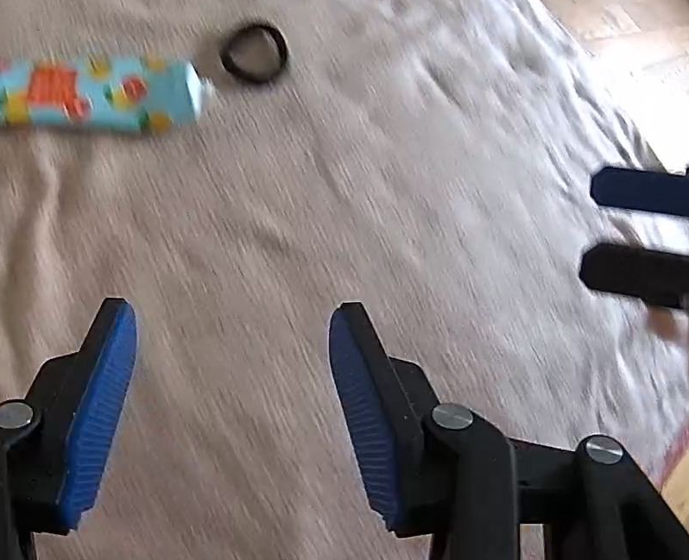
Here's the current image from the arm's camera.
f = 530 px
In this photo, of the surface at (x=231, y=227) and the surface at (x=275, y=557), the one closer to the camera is the surface at (x=275, y=557).
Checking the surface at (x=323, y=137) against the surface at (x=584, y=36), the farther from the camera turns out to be the surface at (x=584, y=36).
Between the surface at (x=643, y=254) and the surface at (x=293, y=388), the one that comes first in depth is the surface at (x=643, y=254).
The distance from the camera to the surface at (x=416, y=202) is 259 mm.
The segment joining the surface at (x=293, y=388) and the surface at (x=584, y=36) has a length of 1246 mm.
